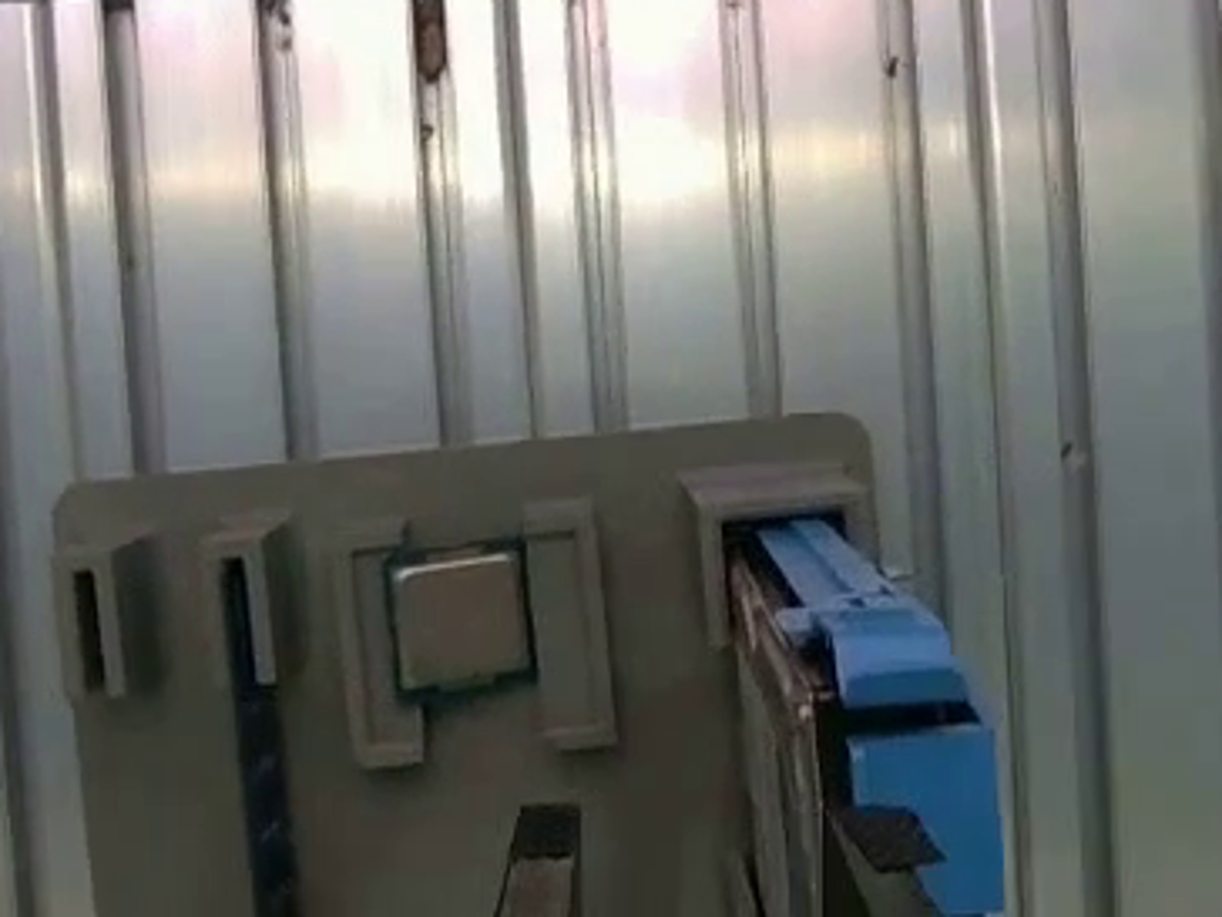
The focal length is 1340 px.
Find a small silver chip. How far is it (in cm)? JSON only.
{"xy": [451, 616], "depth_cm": 32.5}
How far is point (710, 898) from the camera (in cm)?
33.7
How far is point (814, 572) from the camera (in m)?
0.243
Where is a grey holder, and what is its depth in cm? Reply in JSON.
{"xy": [196, 532], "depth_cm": 33.5}
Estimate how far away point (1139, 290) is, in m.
0.343
